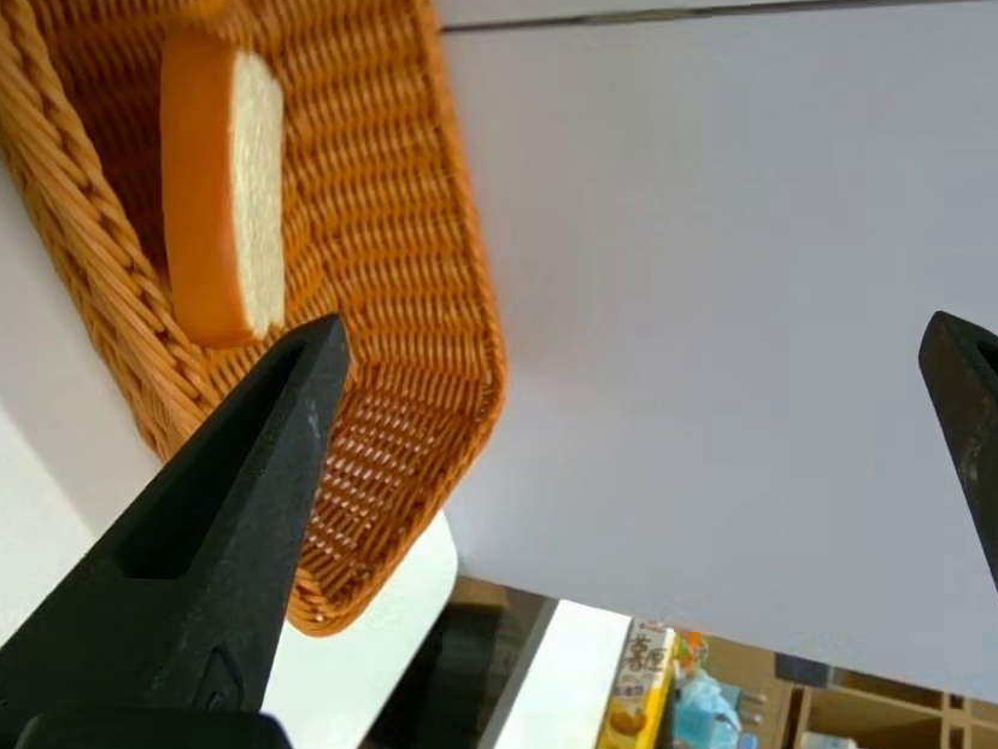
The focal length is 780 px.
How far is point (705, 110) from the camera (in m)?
0.33
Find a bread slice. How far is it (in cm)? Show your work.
Location: (223, 98)
Edge pixels: (220, 41), (224, 346)
Apparent size = √((224 − 220)² + (346 − 41)²) = 305 px
Actual size ≈ 9.4 cm
Distance from the camera = focal length × actual size ÷ apparent size = 780 × 9.4 ÷ 305 = 24.0 cm
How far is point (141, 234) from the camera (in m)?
0.31
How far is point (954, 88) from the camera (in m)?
0.29
